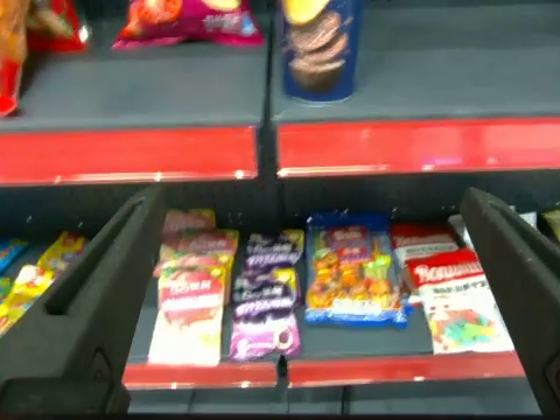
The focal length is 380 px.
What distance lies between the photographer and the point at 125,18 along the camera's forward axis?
0.492 metres

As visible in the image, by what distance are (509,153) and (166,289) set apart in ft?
1.729

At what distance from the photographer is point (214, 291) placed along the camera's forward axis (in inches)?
24.46

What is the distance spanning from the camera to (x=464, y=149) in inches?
11.22

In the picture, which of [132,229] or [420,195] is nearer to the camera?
[132,229]

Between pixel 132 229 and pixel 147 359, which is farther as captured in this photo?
pixel 147 359

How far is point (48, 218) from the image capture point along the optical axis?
2.461 feet

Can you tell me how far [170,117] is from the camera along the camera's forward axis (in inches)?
11.45

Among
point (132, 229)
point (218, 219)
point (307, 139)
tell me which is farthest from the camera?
point (218, 219)

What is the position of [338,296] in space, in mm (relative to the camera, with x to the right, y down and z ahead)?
(96, 140, 607)

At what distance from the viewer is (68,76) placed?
375 millimetres

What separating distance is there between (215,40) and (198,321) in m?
0.406

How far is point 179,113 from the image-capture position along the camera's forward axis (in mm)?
296

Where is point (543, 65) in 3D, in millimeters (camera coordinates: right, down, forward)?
(237, -129, 336)

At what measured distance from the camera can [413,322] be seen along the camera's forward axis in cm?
60.1

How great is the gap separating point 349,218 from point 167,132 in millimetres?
496

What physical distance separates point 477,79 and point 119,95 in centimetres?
30.8

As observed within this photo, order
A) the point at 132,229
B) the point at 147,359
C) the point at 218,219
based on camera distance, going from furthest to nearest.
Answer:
the point at 218,219 > the point at 147,359 > the point at 132,229

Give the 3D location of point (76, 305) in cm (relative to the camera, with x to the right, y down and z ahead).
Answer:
(-4.3, 2.0, 8.1)

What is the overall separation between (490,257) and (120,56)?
16.77 inches

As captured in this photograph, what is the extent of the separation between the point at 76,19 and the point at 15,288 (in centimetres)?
47.3

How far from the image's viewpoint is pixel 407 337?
58.4 cm

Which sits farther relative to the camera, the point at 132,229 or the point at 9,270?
the point at 9,270
